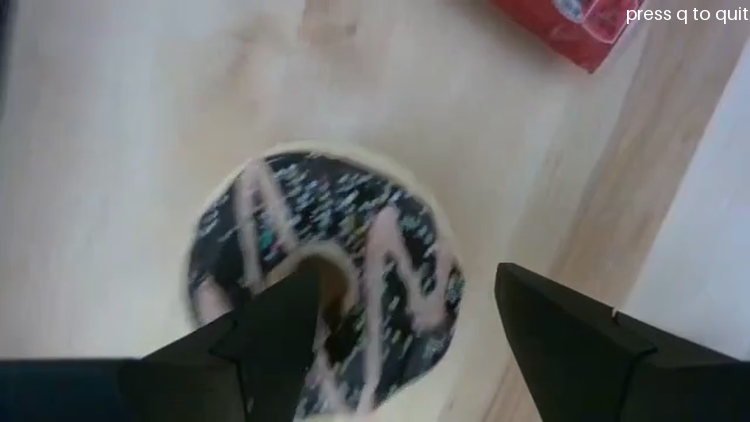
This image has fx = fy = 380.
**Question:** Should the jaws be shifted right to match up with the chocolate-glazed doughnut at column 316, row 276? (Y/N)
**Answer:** N

